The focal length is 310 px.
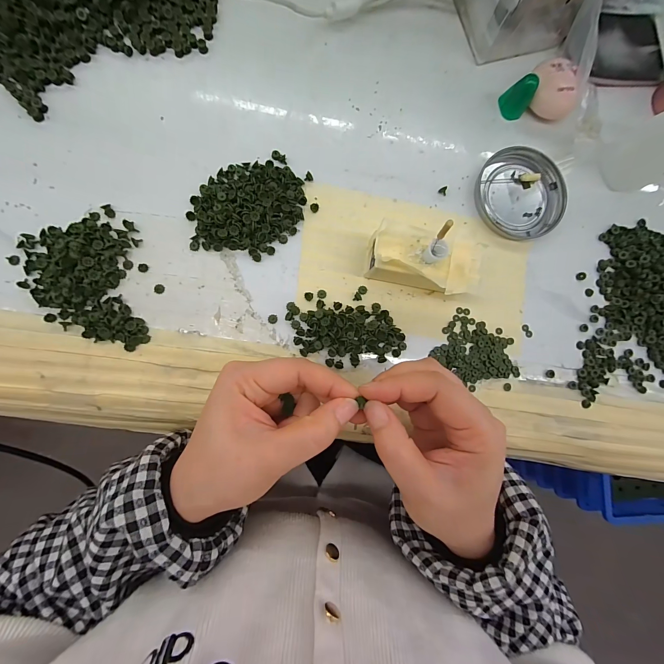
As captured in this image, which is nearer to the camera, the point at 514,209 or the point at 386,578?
the point at 386,578

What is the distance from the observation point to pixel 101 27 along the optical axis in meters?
0.24

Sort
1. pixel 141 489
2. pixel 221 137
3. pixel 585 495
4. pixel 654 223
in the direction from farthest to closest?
pixel 585 495
pixel 654 223
pixel 221 137
pixel 141 489

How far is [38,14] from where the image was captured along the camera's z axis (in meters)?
0.23

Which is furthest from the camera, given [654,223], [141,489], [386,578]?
[654,223]

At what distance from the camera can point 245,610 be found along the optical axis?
17.1 centimetres

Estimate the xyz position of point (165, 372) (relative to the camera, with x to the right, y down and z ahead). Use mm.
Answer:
(-121, 30, 222)

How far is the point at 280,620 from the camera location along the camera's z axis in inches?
6.82

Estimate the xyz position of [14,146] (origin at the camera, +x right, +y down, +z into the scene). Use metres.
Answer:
(-0.238, -0.139, 0.230)

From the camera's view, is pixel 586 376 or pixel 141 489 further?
pixel 586 376

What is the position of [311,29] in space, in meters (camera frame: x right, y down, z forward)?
(-0.017, -0.257, 0.261)

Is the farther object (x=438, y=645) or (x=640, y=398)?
(x=640, y=398)

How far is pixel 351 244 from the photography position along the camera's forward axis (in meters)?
0.25

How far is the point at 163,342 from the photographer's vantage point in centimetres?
22.8

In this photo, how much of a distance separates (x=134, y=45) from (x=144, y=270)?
0.590 ft

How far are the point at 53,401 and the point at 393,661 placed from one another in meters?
0.27

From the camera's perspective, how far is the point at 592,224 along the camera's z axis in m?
0.28

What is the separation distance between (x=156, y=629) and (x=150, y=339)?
17.0cm

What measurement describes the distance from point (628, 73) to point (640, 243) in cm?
16.3

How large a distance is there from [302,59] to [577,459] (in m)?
0.41

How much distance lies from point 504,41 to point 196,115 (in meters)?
0.28

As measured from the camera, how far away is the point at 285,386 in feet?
0.58

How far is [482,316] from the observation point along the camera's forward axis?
0.26 m
